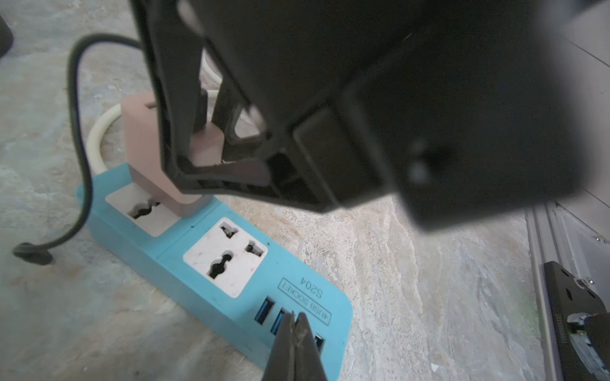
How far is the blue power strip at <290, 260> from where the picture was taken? 13.2 cm
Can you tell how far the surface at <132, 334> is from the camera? 10.6 cm
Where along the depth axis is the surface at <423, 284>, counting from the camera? 19.3 cm
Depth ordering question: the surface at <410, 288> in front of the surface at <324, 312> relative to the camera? No
